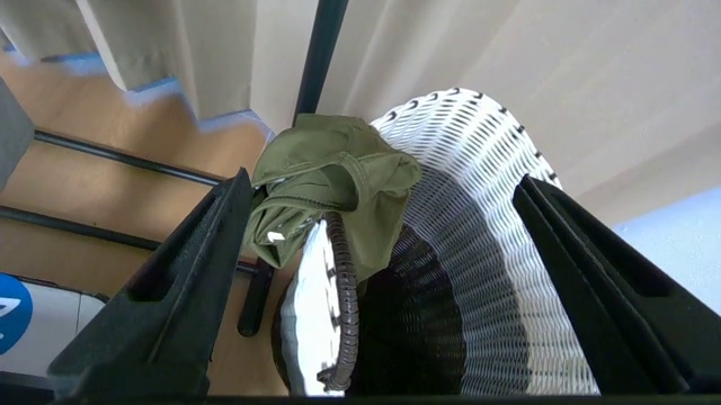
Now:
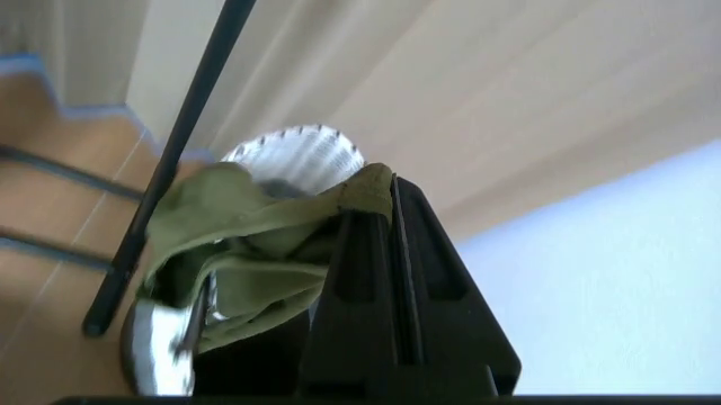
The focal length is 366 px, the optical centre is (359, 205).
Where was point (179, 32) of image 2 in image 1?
[289, 19]
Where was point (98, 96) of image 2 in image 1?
[226, 104]
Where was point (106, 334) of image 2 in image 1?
[259, 332]
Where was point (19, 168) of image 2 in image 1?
[173, 182]
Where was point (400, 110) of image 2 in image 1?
[553, 55]
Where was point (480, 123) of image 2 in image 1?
[680, 48]
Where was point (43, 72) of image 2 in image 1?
[181, 92]
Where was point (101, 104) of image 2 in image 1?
[229, 111]
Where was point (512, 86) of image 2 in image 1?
out of view
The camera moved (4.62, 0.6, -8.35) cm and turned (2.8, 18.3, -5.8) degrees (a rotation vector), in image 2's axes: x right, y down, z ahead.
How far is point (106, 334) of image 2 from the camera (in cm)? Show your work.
Same point in image 1: (259, 332)
Lens distortion: small
Without the rotation = (259, 332) rotated by (-2.8, -18.3, 5.8) degrees = (96, 356)
Disparity in y = 356 - 334 = 22 px
Pixels from centre = 356 - 205 = 151 px
Depth = (focal length * move down - pixels from centre * move ahead) / disparity = (366 * 0.6 - 151 * (-8.35)) / 22 = (219.6 - (-1260.85)) / 22 = 1480.45 / 22 = 67.3 cm
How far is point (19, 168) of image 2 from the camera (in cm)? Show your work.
Same point in image 1: (173, 182)
Lens distortion: too large to triangulate
Depth ~ 67.6 cm
